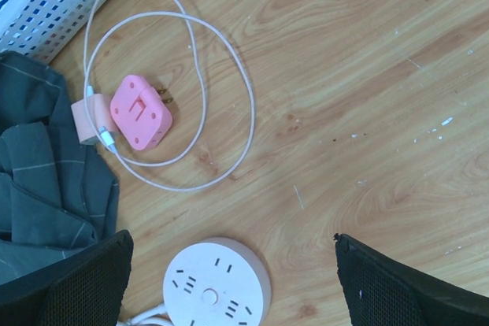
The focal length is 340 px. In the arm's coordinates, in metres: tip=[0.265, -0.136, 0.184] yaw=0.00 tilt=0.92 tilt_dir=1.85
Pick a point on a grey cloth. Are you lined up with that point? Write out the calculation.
Grey cloth: at (25, 188)
Spot straight below the gripper: (301, 213)
Gap right in the image ≈ -0.247 m
Gap up in the image ≈ 0.019 m
Image right, in the arm's axes = (cos(yaw), sin(yaw)) = (cos(0.00), sin(0.00)) = (1.000, 0.000)
Image up, in the arm's axes = (-sin(yaw), cos(yaw)) = (0.000, 1.000)
Move = gap right * image right + gap up * image up = -0.247 * (1.000, 0.000) + 0.019 * (0.000, 1.000) = (-0.247, 0.019) m
Goal = tip + move = (0.265, -0.136) + (-0.247, 0.019) = (0.018, -0.117) m
Distance to move = sqrt((-0.247)^2 + 0.019^2) = 0.248 m
Lined up (within 0.02 m)? 0.248 >= 0.02, so no
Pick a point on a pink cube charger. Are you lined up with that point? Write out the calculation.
Pink cube charger: at (141, 114)
Spot straight below the gripper: (301, 213)
Gap right in the image ≈ -0.153 m
Gap up in the image ≈ 0.093 m
Image right, in the arm's axes = (cos(yaw), sin(yaw)) = (cos(0.00), sin(0.00)) = (1.000, 0.000)
Image up, in the arm's axes = (-sin(yaw), cos(yaw)) = (0.000, 1.000)
Move = gap right * image right + gap up * image up = -0.153 * (1.000, 0.000) + 0.093 * (0.000, 1.000) = (-0.153, 0.093) m
Goal = tip + move = (0.265, -0.136) + (-0.153, 0.093) = (0.112, -0.043) m
Distance to move = sqrt((-0.153)^2 + 0.093^2) = 0.179 m
Lined up (within 0.02 m)? 0.179 >= 0.02, so no
